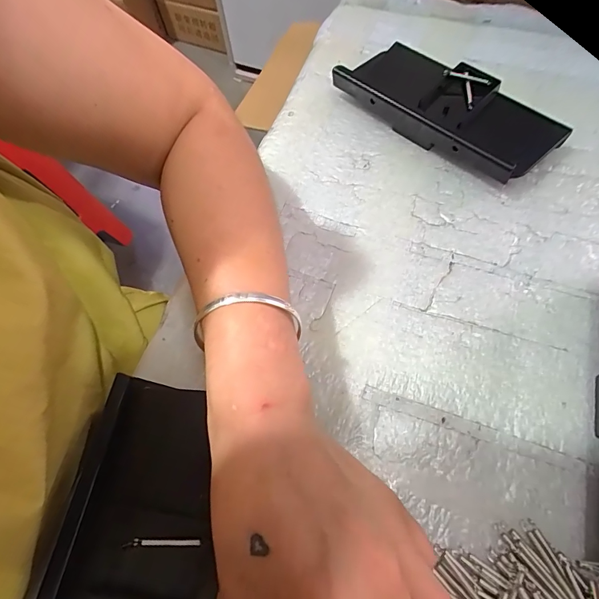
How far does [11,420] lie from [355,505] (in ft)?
0.44

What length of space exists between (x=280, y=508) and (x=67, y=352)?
14.3cm

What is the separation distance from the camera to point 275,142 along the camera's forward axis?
12.93 inches

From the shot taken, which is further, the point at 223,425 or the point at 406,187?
the point at 406,187

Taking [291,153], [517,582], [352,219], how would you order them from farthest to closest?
[291,153], [352,219], [517,582]

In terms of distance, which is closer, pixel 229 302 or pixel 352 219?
pixel 229 302

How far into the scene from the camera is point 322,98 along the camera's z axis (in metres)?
0.34

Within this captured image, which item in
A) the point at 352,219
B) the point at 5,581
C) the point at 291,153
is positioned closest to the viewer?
the point at 5,581

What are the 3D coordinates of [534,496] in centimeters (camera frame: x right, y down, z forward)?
(12.8, 10.7, 20.8)

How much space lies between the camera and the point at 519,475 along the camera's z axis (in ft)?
0.70

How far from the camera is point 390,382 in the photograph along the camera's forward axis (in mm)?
237

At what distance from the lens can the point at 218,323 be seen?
18.4 centimetres

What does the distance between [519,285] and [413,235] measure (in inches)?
3.11

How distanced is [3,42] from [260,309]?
14.7cm

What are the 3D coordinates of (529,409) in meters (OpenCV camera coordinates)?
(0.136, 0.065, 0.226)

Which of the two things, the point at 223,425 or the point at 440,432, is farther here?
the point at 440,432

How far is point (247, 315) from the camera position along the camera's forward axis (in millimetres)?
182

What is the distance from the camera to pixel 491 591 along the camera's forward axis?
18.7 centimetres

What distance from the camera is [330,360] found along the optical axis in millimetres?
245

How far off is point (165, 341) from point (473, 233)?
0.23 metres

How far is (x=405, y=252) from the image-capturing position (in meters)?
0.27

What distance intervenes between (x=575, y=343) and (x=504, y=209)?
10.7cm

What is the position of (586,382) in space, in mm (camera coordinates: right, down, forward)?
(175, 50, 231)
